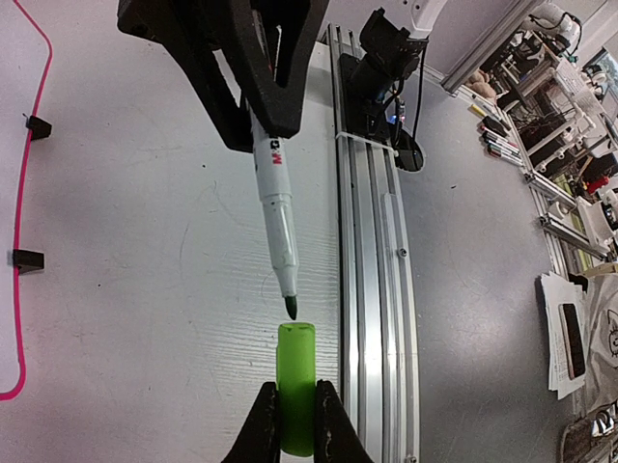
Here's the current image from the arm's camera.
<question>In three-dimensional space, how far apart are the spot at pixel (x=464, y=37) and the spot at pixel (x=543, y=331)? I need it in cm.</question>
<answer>60.9 cm</answer>
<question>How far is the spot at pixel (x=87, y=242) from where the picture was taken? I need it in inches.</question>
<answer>10.5 in</answer>
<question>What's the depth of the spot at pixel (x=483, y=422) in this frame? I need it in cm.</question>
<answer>32.8 cm</answer>
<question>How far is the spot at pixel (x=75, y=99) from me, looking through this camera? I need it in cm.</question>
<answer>32.1 cm</answer>
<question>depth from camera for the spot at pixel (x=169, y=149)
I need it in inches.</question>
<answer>13.5 in</answer>
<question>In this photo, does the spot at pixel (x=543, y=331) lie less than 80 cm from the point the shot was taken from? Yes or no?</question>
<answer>yes</answer>
